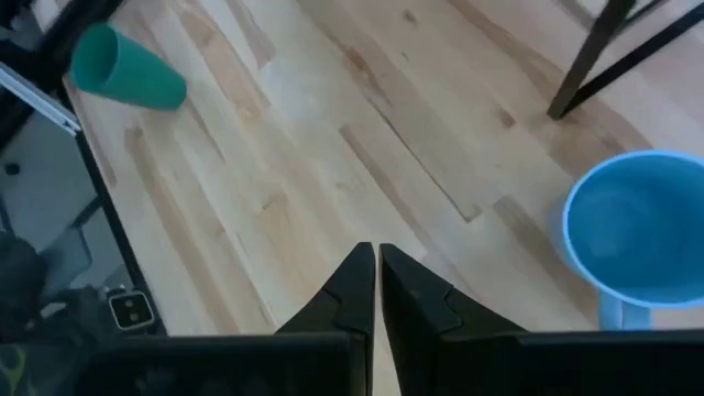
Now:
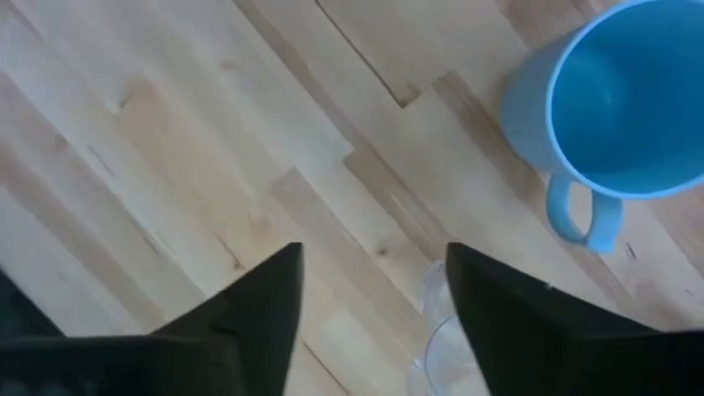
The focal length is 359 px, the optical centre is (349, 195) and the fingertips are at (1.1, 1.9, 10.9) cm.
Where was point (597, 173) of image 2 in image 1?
[628, 284]
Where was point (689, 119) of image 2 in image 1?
out of view
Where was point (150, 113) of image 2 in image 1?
[281, 213]
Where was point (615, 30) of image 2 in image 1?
[620, 175]
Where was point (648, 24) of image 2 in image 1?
[647, 172]
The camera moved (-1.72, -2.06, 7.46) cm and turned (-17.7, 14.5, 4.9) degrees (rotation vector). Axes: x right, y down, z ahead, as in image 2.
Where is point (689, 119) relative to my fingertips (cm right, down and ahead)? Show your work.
Match in image 1: out of view, so can't triangulate
Depth ≈ 17.7 cm
Right of the camera ≈ 17.0 cm
Down from the camera ≈ -3.8 cm
Offset = (right, down, depth) − fingertips = (17.0, -3.8, 17.7) − (1.1, 1.9, 10.9) = (15.9, -5.7, 6.8) cm
Would closing now pinch that exact spot? no
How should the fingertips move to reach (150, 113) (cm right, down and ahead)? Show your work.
Match in image 1: (281, 213)
Lens distortion: small, but the parallax is too slight for a reliable depth
Depth ≈ 27.5 cm
Right of the camera ≈ -15.5 cm
Down from the camera ≈ -6.3 cm
Offset = (right, down, depth) − fingertips = (-15.5, -6.3, 27.5) − (1.1, 1.9, 10.9) = (-16.6, -8.2, 16.6) cm
Would closing now pinch that exact spot? no
